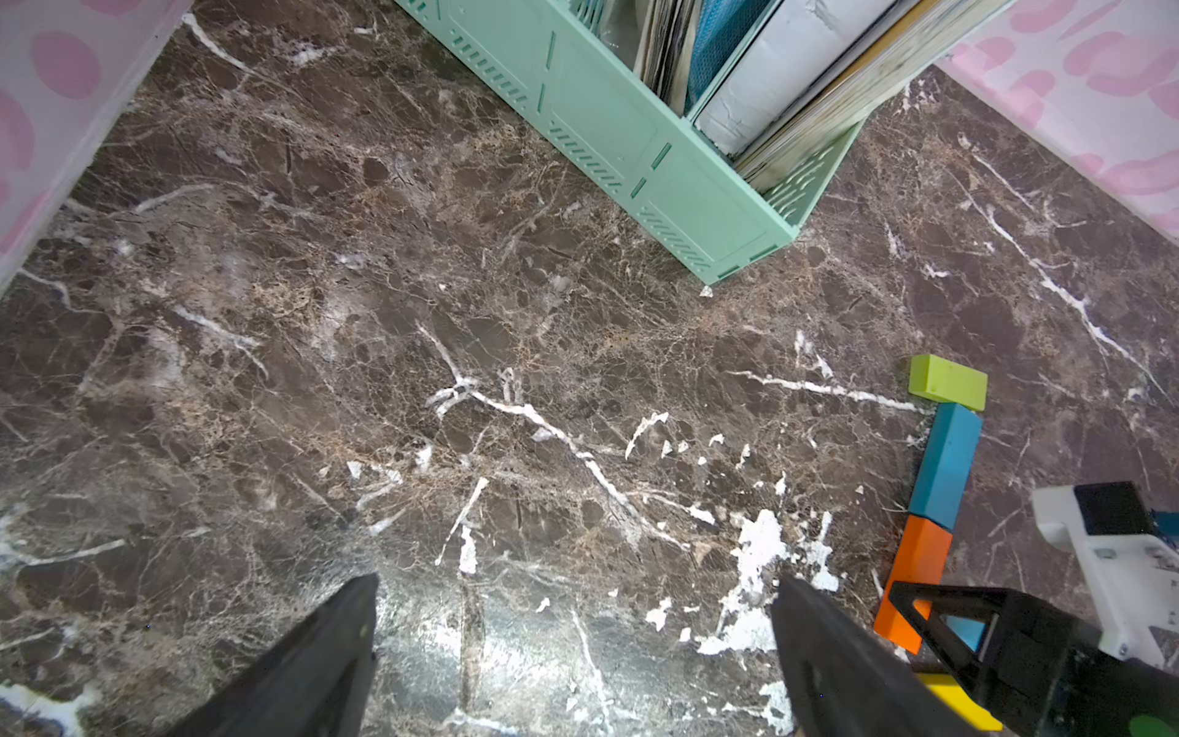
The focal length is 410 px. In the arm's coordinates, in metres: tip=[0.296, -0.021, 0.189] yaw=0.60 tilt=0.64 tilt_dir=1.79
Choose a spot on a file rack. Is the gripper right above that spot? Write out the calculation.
File rack: at (637, 160)
Where the gripper would land: (502, 486)
Gap right in the picture: about 0.073 m
Gap up in the picture: about 0.185 m
Picture right, in the arm's axes = (cos(yaw), sin(yaw)) = (cos(0.60), sin(0.60)) = (0.825, 0.565)
Picture up, in the arm's axes = (-sin(yaw), cos(yaw)) = (-0.565, 0.825)
Move = gap right * picture right + gap up * picture up = 0.073 * (0.825, 0.565) + 0.185 * (-0.565, 0.825) = (-0.044, 0.194) m
Target = tip + move = (0.296, -0.021) + (-0.044, 0.194) = (0.252, 0.173) m
Length of the move = sqrt((-0.044)^2 + 0.194^2) = 0.199 m
Lined up (within 0.02 m)? 0.199 >= 0.02, so no
